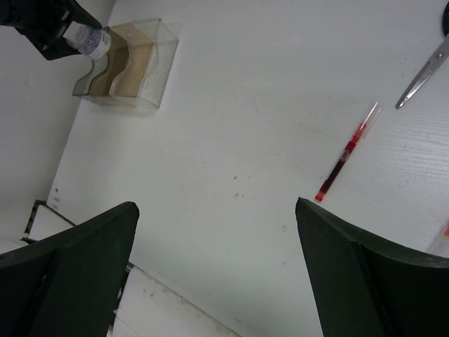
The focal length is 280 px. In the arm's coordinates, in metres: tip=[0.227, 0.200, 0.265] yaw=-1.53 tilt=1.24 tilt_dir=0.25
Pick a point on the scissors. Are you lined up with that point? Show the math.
Scissors: pixel (423, 77)
Going straight down, the gripper lands at: (324, 235)
Error right in the image ≈ 0.138 m
Error up in the image ≈ 0.174 m
Image right, in the arm's axes = (cos(yaw), sin(yaw)) = (cos(-1.53), sin(-1.53)) = (0.041, -0.999)
Image up, in the arm's axes = (-sin(yaw), cos(yaw)) = (0.999, 0.041)
Move = error right · image right + error up · image up = 0.138 · (0.041, -0.999) + 0.174 · (0.999, 0.041) = (0.179, -0.131) m
Goal = tip + move = (0.227, 0.200) + (0.179, -0.131) = (0.406, 0.069) m
Length of the move = √(0.179² + (-0.131)²) = 0.222 m
Lined up (within 0.02 m)? 0.222 ≥ 0.02, so no
